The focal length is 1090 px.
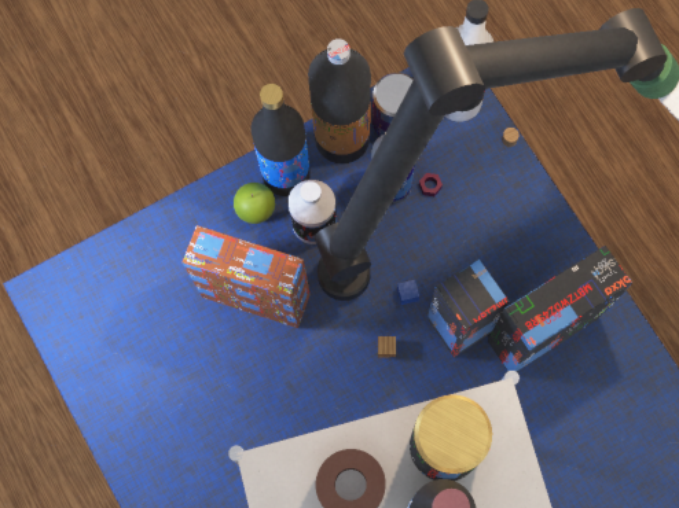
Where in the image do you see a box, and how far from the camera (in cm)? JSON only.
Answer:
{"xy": [466, 308], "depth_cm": 147.3}

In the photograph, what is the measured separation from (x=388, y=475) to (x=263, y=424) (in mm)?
540

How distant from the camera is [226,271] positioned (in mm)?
1494

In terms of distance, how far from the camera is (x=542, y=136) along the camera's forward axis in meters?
2.54

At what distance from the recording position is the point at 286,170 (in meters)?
1.62

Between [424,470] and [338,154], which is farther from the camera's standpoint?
[338,154]

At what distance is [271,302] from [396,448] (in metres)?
0.48

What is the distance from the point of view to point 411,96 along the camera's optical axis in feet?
3.72

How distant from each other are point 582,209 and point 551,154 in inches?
5.90

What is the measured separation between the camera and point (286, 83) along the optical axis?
2.59 meters

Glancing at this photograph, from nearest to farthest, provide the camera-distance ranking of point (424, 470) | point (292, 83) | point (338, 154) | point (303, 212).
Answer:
point (424, 470)
point (303, 212)
point (338, 154)
point (292, 83)

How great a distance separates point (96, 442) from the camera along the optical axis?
5.347ft

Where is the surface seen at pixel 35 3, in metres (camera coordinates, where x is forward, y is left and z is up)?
(2.657, 0.723, 0.597)

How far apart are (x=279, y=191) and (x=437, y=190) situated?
0.812 ft

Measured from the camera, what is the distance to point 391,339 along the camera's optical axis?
1637mm

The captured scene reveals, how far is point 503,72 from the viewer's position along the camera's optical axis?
1.12 m

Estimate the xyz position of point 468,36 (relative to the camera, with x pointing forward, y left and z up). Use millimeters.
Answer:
(1534, -182, 308)

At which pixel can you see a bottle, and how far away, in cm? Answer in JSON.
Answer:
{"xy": [340, 102], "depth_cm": 152.1}

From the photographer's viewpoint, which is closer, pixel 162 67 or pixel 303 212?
pixel 303 212
